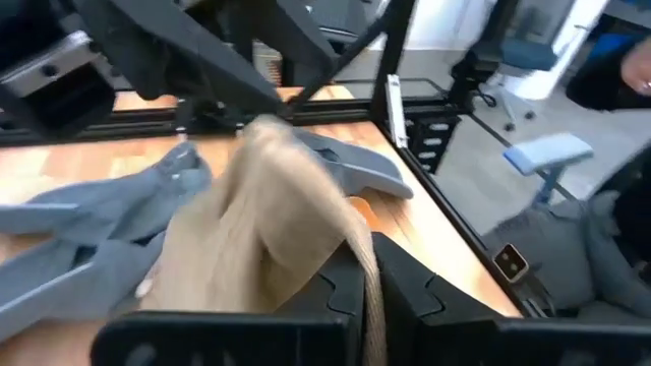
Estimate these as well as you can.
From where the picture was taken, the spot at pixel <369, 267> is about 76 millimetres away.
The image puts the tan hat at <368, 258> at a depth of 81 millimetres.
A straight line from the tan hat at <368, 258> to the spot at pixel <61, 192> would be 486 millimetres long.
Between the spot at pixel <452, 202> and the spot at pixel <61, 192>, the one lying at greater depth is the spot at pixel <452, 202>.
The estimated depth of the spot at pixel <504, 132> from the camera is 2533 millimetres.
The depth of the spot at pixel <39, 343> is 330 millimetres.
The spot at pixel <241, 131> and the spot at pixel <500, 168> differ in depth, and the closer of them is the spot at pixel <241, 131>.
The spot at pixel <452, 202> lies at a distance from the spot at pixel <39, 343> of about 587 millimetres.
